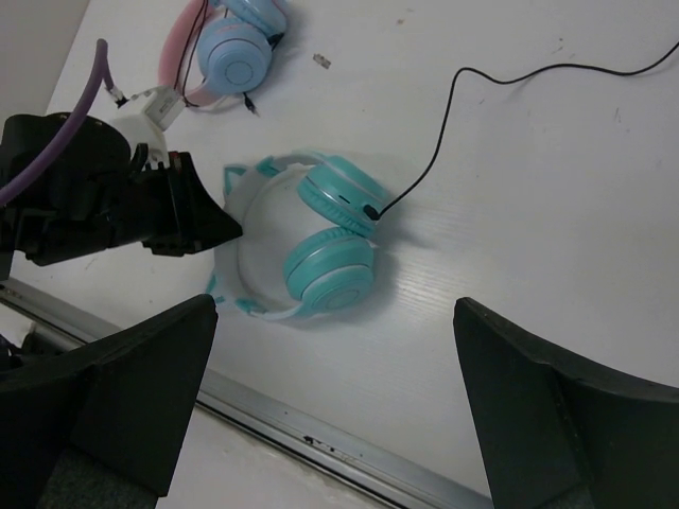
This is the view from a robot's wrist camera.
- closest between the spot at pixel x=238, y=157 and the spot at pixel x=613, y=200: The spot at pixel x=613, y=200.
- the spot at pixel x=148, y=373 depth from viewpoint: 100 millimetres.
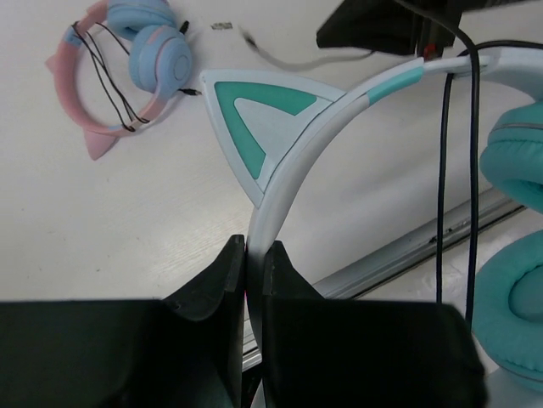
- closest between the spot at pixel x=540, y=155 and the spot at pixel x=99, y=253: The spot at pixel x=540, y=155.
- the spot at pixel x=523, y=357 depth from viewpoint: 142 millimetres.
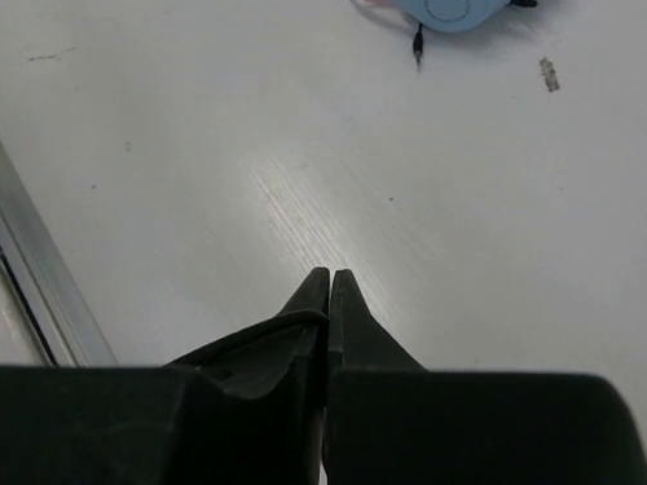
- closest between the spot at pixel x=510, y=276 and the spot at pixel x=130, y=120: The spot at pixel x=510, y=276.
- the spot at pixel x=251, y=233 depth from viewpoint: 369 millimetres.
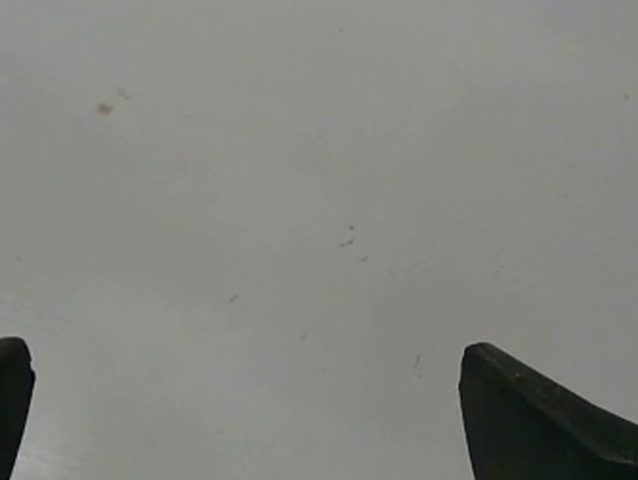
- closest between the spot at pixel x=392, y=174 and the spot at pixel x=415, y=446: The spot at pixel x=415, y=446.
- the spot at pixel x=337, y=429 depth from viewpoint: 425 millimetres.
